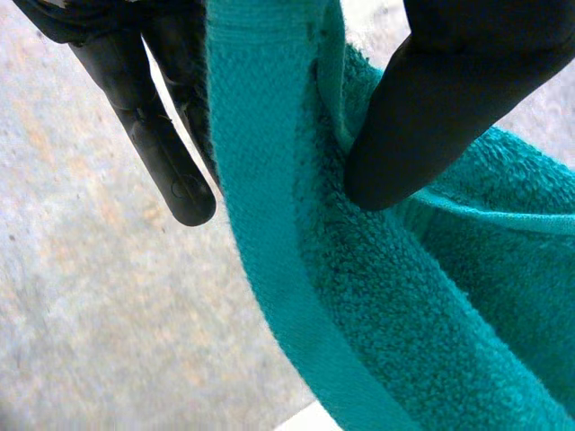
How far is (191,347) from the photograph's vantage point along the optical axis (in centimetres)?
56.6

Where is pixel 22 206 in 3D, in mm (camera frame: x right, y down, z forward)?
(-406, -19, 532)

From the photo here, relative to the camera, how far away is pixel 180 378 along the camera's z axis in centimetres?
55.8

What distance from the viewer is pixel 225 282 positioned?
1.918ft

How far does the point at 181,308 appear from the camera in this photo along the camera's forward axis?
0.568 m

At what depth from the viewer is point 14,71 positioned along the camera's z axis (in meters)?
0.543

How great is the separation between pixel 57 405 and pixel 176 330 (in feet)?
0.644

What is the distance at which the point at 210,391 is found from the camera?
0.566 metres

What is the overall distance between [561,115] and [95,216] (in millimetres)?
941

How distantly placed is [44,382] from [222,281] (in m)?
0.296

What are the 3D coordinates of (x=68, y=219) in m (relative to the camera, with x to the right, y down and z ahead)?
(-0.341, 0.002, 0.544)

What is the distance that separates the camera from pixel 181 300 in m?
0.568

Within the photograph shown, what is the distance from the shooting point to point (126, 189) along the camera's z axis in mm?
564

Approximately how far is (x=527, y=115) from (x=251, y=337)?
2.354 feet

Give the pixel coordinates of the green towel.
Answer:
(359, 297)
